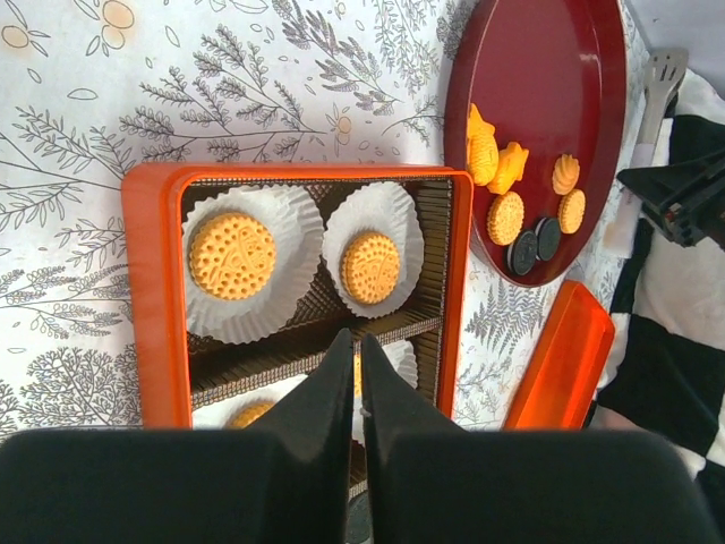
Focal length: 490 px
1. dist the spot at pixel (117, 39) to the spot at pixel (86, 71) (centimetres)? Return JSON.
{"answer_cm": 2.1}
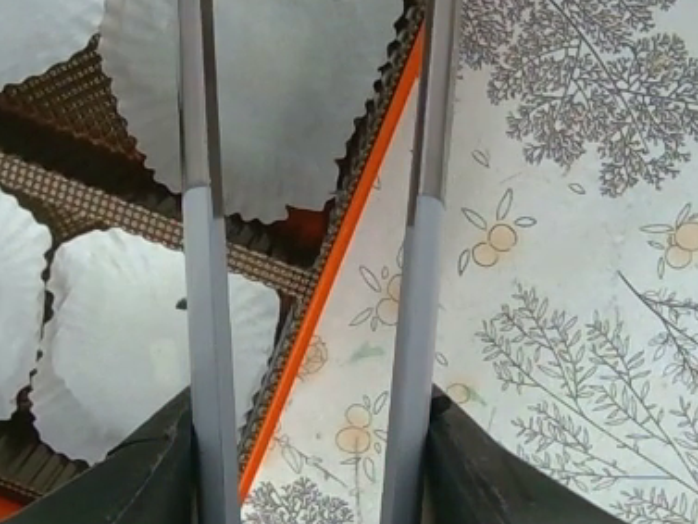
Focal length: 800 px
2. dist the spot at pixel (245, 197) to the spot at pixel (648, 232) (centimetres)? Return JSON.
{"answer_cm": 13.3}
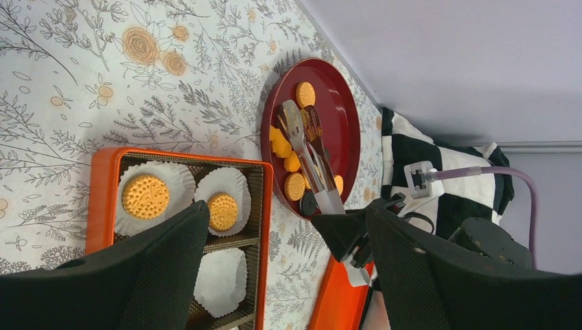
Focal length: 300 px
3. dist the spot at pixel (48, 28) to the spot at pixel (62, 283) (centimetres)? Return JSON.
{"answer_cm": 30.6}
